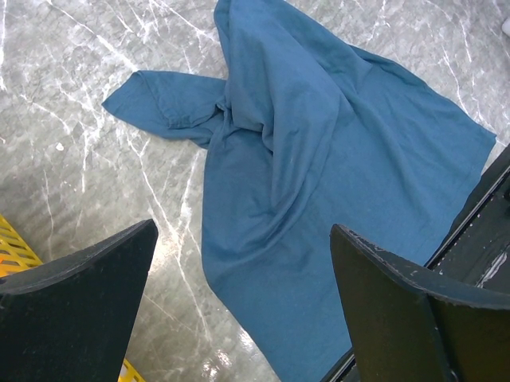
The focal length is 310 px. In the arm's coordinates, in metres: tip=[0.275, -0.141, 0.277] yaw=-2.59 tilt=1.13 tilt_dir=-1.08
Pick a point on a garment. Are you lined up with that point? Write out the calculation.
Garment: at (321, 134)
Spot straight below the gripper: (223, 254)
Offset right in the image ≈ 0.112 m
Offset up in the image ≈ 0.144 m
Image right, in the arm's axes = (cos(yaw), sin(yaw)) = (cos(-2.59), sin(-2.59)) = (-0.852, -0.524)
Image up, in the arm's axes = (-sin(yaw), cos(yaw)) = (0.524, -0.852)
Move = offset right * image right + offset up * image up = 0.112 * (-0.852, -0.524) + 0.144 * (0.524, -0.852) = (-0.020, -0.181) m
Target = tip + move = (0.275, -0.141) + (-0.020, -0.181) = (0.255, -0.322) m
Distance to move = sqrt((-0.020)^2 + (-0.181)^2) = 0.182 m
Lined up (within 0.02 m)? 0.182 >= 0.02, so no
